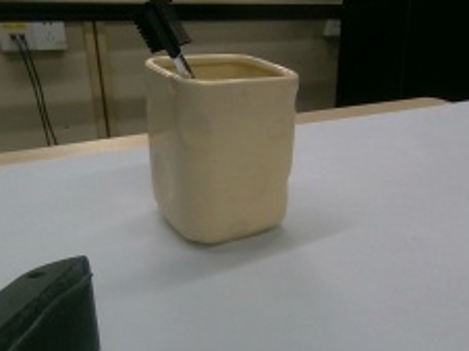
In this image, is the cup narrower than 20 cm? (Y/N)
Y.

Guess the length of the cup.
13.4 cm.

